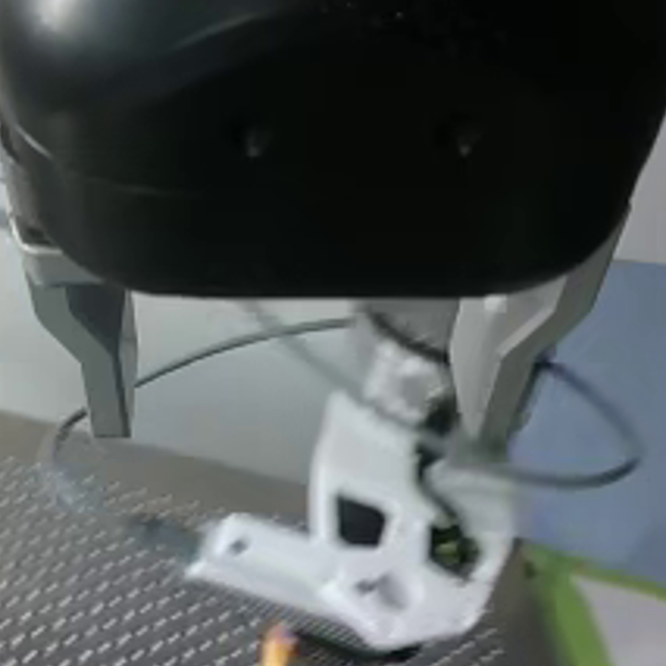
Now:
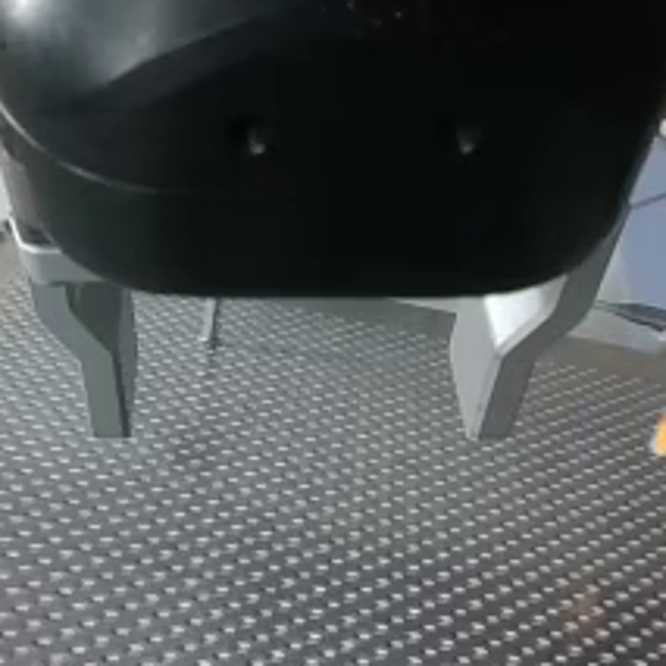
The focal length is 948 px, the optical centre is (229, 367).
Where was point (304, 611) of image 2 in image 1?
out of view
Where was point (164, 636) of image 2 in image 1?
out of view
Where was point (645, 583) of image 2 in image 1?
out of view
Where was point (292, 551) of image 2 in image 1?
out of view
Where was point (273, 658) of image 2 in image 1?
out of view
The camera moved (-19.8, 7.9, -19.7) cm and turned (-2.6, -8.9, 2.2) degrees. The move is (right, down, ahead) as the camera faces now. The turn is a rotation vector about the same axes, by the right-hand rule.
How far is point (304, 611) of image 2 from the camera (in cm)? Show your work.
In image 1: out of view, so can't triangulate
Depth by eye ~ 58.5 cm
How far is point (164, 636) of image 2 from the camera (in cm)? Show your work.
In image 1: out of view, so can't triangulate
Depth by eye ~ 55.1 cm
